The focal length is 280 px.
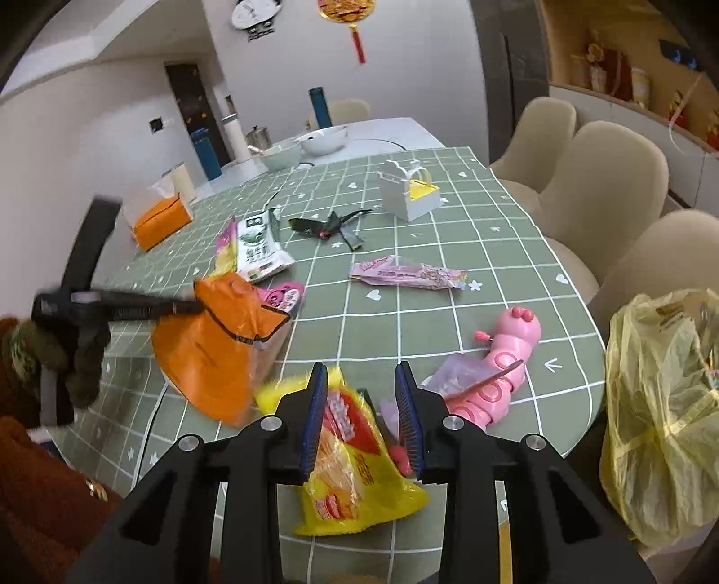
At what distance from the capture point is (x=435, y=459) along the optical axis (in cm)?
6.5

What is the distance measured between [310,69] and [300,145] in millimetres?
1357

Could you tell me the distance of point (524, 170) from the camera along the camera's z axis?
99.4cm

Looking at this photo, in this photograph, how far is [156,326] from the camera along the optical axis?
21.9 cm

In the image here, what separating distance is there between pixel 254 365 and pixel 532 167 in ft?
4.200

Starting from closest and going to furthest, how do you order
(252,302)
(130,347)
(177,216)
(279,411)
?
1. (279,411)
2. (252,302)
3. (130,347)
4. (177,216)

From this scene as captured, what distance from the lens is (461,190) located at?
1.288 ft

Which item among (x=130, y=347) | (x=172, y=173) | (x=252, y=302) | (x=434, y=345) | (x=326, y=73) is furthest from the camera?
(x=326, y=73)

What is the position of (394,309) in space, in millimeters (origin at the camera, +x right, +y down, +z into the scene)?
(31, 7, 251)

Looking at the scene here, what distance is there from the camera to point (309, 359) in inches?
9.09

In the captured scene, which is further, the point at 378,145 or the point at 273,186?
the point at 378,145

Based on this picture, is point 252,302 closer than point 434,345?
No

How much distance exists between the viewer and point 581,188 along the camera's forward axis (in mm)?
581

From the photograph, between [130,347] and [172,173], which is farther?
[172,173]

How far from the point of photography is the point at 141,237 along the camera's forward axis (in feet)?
1.688

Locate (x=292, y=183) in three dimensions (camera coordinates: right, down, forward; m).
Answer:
(-0.150, -0.260, 0.562)

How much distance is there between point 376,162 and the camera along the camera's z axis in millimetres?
551

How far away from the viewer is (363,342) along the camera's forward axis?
23.2 centimetres

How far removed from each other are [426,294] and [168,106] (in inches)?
144.59

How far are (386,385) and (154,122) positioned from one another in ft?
11.009

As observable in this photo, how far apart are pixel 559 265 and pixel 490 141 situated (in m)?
1.937

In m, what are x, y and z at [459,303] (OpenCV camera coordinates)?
(0.089, 0.002, 0.240)
